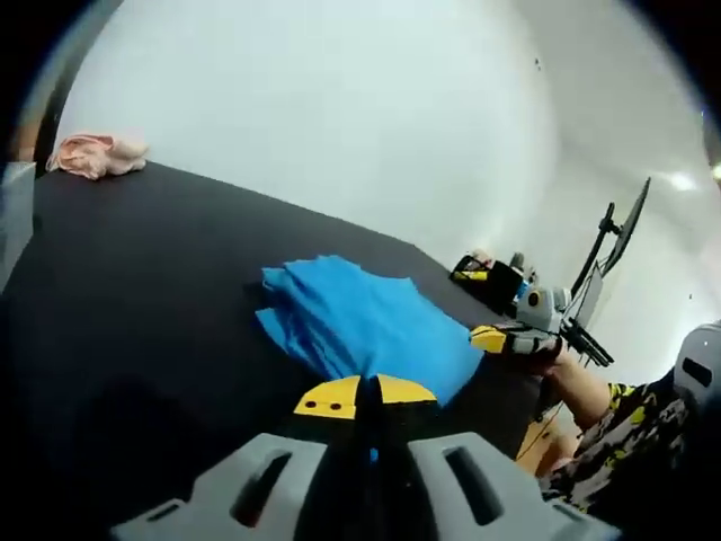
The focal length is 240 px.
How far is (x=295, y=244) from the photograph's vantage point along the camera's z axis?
0.348 m

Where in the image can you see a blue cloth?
(356, 321)

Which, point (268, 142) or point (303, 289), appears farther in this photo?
point (268, 142)

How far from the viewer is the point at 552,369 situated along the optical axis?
0.941 feet

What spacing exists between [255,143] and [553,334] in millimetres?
708

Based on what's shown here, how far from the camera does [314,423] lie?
66 millimetres

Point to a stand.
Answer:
(614,254)

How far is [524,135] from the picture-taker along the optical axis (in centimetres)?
105.2

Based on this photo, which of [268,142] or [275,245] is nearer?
[275,245]

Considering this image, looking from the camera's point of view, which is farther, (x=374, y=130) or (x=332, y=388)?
(x=374, y=130)

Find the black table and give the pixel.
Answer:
(147,293)

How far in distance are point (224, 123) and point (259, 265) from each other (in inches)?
16.34

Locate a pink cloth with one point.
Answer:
(98, 153)

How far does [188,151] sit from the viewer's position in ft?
1.237

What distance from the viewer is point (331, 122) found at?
0.531 metres

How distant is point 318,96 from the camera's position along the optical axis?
0.469 meters

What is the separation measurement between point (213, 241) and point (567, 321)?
1.703 feet

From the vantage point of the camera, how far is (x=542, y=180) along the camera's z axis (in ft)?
5.146

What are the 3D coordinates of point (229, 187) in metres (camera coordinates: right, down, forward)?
(-0.307, -0.188, 0.452)

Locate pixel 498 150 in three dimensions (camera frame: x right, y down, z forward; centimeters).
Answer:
(69.1, -62.5, 98.1)

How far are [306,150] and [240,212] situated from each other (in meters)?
0.294
